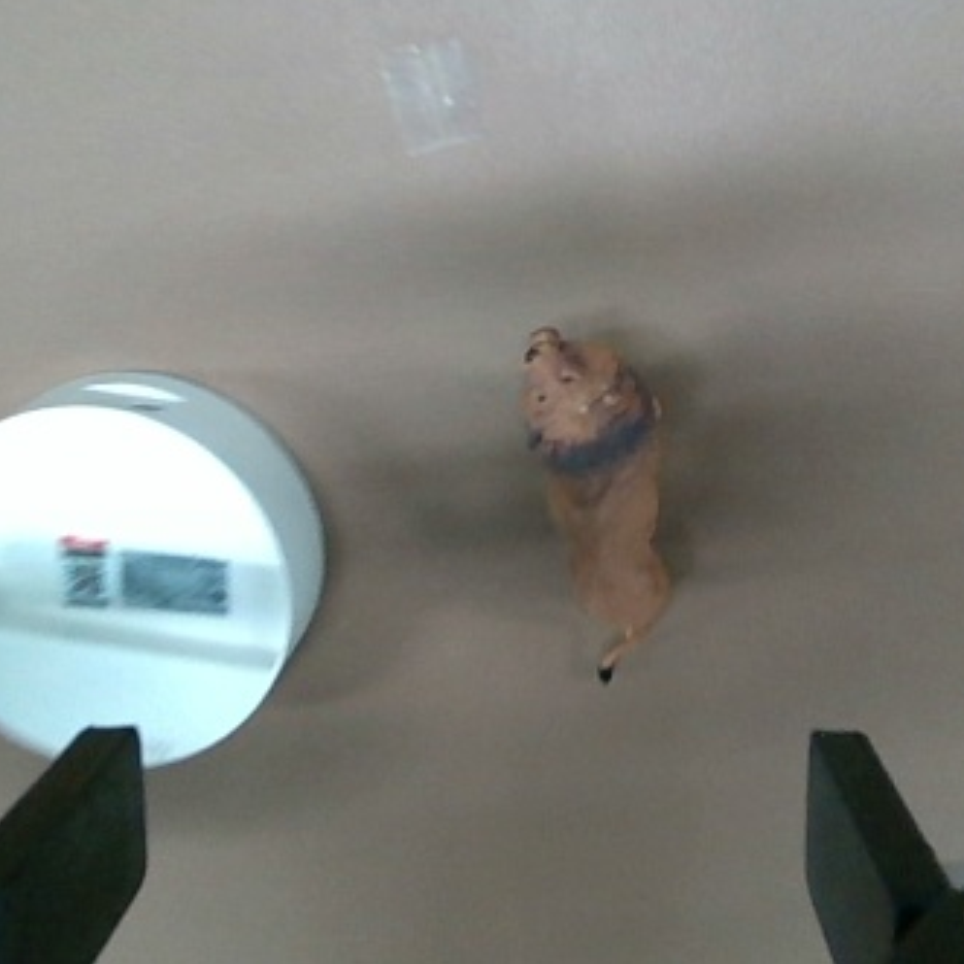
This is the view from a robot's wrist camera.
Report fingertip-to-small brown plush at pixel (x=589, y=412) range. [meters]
~0.118 metres
